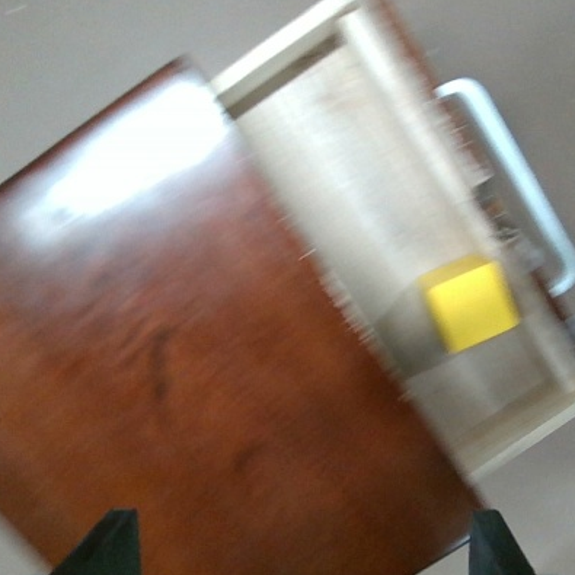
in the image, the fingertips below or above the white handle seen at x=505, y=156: below
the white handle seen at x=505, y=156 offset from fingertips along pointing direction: 0.23 meters
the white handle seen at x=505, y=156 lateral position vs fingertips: right 0.12 meters
